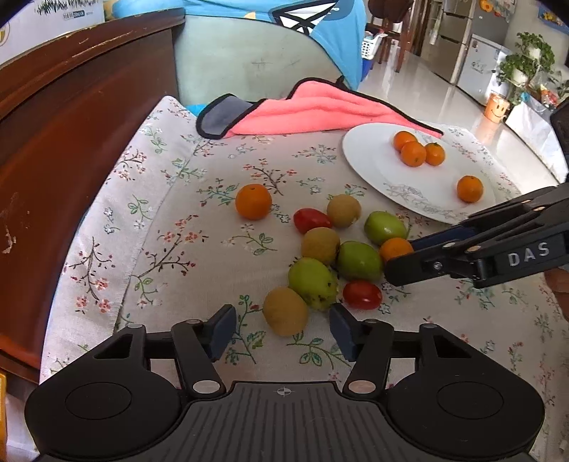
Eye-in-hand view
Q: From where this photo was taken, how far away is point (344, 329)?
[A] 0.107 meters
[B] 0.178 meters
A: A
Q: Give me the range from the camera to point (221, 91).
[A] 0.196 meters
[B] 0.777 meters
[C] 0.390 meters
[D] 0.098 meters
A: C
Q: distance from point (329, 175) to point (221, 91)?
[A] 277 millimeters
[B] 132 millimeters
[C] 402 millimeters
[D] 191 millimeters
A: A
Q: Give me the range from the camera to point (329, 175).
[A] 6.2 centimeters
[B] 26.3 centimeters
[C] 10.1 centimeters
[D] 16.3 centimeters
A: B
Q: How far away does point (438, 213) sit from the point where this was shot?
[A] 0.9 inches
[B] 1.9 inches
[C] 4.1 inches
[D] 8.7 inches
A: D
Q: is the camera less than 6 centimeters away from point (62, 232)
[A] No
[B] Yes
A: A
